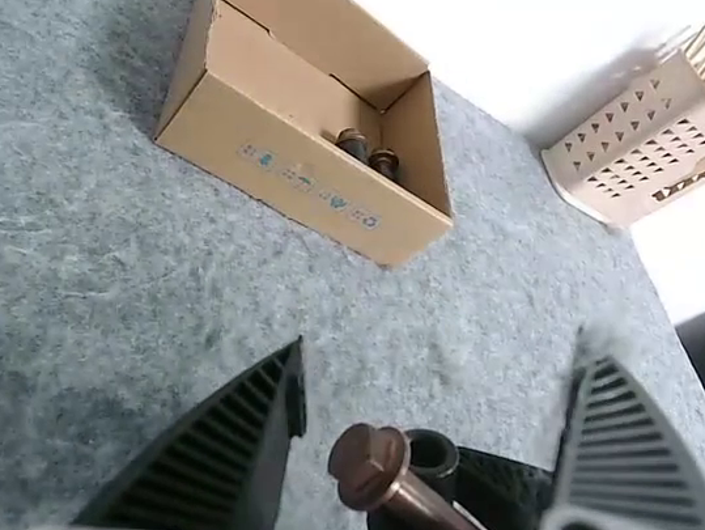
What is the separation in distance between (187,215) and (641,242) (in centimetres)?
75.8

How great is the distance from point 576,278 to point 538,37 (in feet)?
0.734

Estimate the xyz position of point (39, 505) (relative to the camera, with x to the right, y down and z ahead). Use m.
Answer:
(-0.091, 0.070, 0.169)

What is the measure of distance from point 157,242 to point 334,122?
0.181m

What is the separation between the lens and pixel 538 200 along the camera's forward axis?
0.577m

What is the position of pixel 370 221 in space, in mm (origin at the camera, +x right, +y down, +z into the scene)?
(10, -23, 315)

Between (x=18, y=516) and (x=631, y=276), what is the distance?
62.5cm

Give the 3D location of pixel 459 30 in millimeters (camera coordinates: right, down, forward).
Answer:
(95, -207, 528)

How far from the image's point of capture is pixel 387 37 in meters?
0.393

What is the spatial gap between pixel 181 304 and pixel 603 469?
183 mm

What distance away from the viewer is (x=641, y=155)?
0.595m

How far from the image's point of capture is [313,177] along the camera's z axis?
289mm

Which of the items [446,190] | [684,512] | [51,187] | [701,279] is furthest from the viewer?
[701,279]

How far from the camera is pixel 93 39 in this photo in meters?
0.282

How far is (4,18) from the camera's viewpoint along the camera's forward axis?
0.253 m

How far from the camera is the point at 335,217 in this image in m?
0.312

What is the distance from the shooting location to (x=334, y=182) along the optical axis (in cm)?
29.1

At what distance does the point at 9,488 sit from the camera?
16.6 centimetres

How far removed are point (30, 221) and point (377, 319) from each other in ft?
0.567

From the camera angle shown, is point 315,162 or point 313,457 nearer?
point 313,457

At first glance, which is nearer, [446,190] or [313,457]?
[313,457]

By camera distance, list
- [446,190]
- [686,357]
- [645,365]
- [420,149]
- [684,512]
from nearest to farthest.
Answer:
[684,512]
[446,190]
[420,149]
[645,365]
[686,357]
